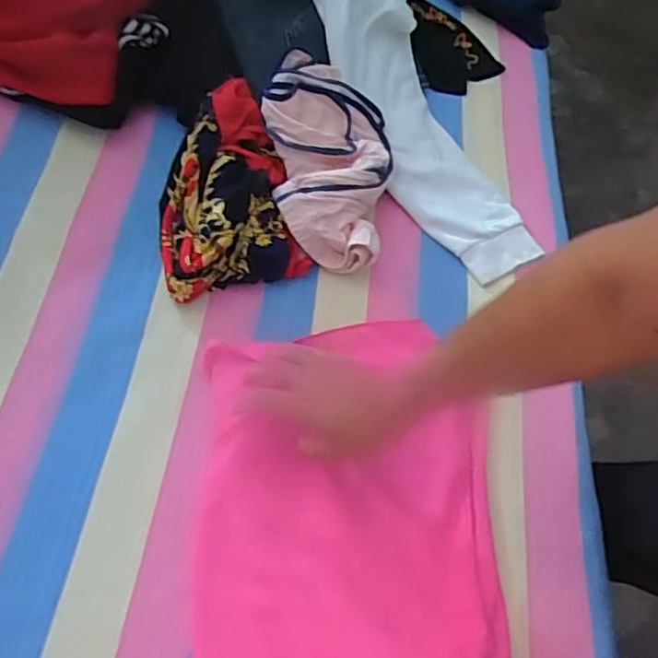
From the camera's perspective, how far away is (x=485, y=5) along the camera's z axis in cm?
85.1

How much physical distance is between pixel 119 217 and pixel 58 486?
297 millimetres

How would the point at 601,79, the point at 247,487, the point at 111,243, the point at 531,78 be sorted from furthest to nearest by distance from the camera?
the point at 601,79 → the point at 531,78 → the point at 111,243 → the point at 247,487

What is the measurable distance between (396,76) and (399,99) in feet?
0.095

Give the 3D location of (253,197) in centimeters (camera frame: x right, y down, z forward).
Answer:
(-7.7, -13.5, 62.2)

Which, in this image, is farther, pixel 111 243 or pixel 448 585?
pixel 111 243

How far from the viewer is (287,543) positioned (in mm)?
512

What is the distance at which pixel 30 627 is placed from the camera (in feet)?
1.599

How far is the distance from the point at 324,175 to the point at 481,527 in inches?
14.65

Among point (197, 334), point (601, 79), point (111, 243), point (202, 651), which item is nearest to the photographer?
point (202, 651)

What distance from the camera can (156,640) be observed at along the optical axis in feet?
1.530

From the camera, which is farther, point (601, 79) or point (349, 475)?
point (601, 79)

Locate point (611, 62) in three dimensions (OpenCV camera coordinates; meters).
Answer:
(0.752, -0.711, 1.605)

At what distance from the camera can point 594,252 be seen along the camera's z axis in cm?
33.9

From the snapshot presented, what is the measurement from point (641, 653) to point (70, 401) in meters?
0.893

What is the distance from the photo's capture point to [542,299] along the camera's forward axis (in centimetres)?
35.8

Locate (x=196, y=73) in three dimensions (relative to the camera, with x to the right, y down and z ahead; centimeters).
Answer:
(-15.8, -30.5, 71.8)

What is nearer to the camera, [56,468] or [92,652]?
[92,652]

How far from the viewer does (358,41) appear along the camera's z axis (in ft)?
2.308

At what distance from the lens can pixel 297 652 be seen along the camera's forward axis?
47.3cm

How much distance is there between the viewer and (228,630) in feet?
1.564

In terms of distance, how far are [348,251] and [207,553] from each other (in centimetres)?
31.7

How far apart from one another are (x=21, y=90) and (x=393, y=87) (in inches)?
16.93
